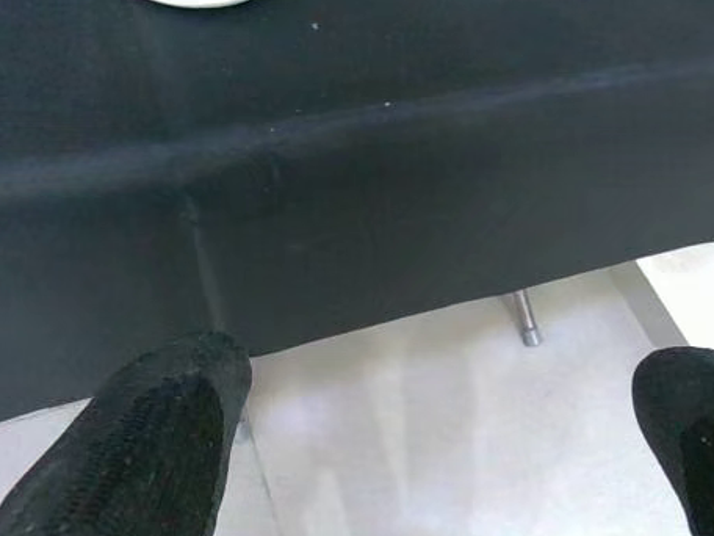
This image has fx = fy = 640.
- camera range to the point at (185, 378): 3.1 inches
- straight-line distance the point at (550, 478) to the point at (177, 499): 32.9 inches
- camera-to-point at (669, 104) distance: 9.1 inches
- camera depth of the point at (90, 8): 7.8 inches
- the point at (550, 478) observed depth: 32.3 inches
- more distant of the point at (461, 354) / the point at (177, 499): the point at (461, 354)
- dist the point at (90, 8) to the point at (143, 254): 3.0 inches
